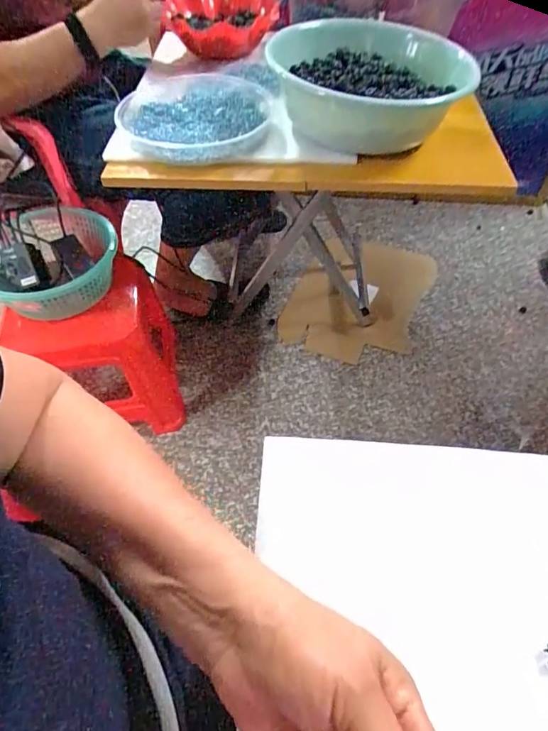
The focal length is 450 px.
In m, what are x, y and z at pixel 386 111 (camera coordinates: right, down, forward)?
(0.156, -0.353, 0.629)

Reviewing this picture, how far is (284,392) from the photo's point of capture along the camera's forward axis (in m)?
1.039

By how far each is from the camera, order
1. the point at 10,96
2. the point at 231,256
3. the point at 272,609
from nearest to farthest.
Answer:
the point at 272,609, the point at 10,96, the point at 231,256

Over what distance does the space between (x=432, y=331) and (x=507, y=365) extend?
19.7 cm

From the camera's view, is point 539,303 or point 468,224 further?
point 468,224

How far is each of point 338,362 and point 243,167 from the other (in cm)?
53.1

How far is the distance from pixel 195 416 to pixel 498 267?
98.5 cm

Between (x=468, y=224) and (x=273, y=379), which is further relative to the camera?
(x=468, y=224)

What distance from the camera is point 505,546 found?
0.321 metres

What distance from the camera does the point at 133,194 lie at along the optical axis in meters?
0.970

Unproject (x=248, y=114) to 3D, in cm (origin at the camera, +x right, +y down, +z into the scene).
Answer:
(-4.2, -41.8, 75.6)

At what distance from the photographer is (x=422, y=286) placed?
4.159ft

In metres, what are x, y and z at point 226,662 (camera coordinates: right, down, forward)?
(-0.022, 0.138, 0.210)

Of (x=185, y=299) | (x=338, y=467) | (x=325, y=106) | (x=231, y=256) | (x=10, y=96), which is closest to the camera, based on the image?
(x=338, y=467)

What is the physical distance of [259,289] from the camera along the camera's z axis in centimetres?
113.3

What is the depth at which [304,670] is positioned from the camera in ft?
0.625

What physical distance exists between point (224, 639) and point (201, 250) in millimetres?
1239

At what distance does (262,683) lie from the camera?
0.644ft

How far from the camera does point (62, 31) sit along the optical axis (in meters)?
0.688

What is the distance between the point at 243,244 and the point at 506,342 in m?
0.823

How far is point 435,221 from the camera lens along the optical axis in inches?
58.15

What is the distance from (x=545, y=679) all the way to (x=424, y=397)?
76.6 centimetres

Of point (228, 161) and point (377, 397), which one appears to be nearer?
point (228, 161)
